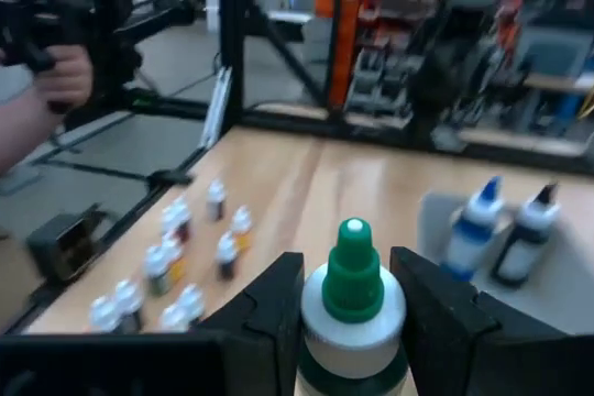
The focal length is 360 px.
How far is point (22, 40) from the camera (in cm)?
46.9
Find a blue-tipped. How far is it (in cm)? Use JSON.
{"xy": [488, 194], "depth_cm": 32.3}
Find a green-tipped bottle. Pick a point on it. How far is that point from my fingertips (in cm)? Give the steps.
Where the fingertips would meet: pixel (348, 261), depth ≈ 10.9 cm
Green-tipped bottle: pixel (353, 289), depth ≈ 7.9 cm
Ahead = object depth - fingertip depth = 7.9 - 10.9 = -3.0 cm
Right of the fingertips ≈ -0.2 cm
Down from the fingertips ≈ 0.1 cm
Total distance = √(ahead² + right² + down²) = √((-3.0)² + (-0.2)² + 0.1²) = 3.0 cm
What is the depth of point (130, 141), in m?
2.474
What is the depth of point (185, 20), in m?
0.800
